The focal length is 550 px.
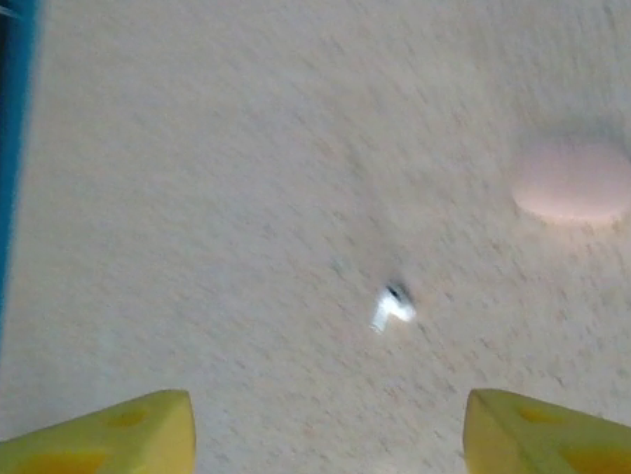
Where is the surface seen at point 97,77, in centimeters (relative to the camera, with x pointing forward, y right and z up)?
(55.2, -22.2, 16.2)

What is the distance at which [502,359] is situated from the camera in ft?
1.010

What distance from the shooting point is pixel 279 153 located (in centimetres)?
40.7

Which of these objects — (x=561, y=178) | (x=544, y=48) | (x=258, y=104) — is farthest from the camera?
(x=258, y=104)

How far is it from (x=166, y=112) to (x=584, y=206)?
357mm

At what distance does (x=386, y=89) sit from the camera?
355 mm

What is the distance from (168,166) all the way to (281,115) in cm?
13.0

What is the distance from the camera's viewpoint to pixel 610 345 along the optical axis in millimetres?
276

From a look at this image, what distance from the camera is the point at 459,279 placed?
0.324m

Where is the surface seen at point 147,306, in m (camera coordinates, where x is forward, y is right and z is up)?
(0.492, -0.149, -0.061)

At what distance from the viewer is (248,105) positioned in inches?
16.79

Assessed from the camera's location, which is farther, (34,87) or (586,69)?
(34,87)

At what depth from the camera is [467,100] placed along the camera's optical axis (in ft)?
1.060

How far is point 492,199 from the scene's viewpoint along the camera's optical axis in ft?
1.026

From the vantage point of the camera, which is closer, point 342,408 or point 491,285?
point 491,285

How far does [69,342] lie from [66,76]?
284mm

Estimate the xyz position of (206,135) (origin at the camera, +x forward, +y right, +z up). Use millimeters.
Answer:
(454, -90, 85)

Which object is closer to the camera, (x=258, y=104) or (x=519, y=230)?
(x=519, y=230)

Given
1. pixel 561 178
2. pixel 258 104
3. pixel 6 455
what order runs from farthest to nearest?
pixel 258 104 → pixel 561 178 → pixel 6 455

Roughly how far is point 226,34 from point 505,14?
230 millimetres

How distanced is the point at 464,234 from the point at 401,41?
13.2 cm

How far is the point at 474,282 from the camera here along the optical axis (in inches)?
12.54

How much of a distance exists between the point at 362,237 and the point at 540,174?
126mm
